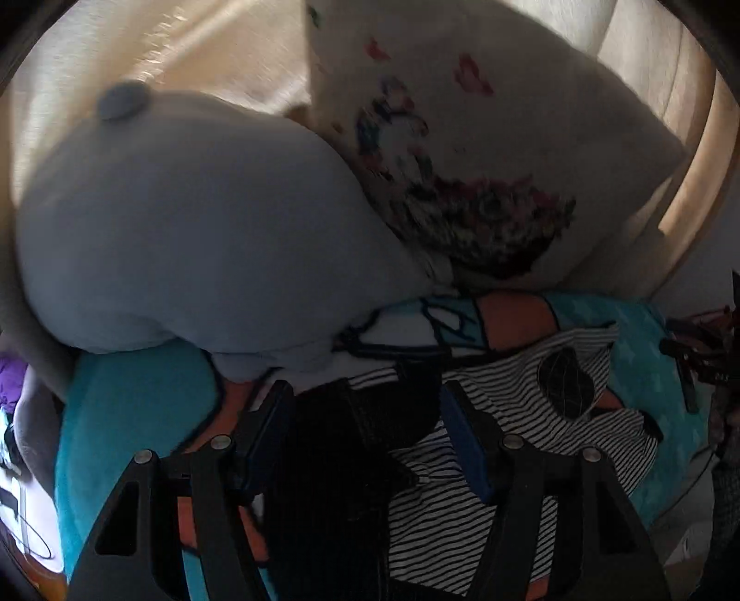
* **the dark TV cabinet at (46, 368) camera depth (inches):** not in frame
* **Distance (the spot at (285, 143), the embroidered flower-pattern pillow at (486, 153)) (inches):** 5.1
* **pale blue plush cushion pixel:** (194, 231)
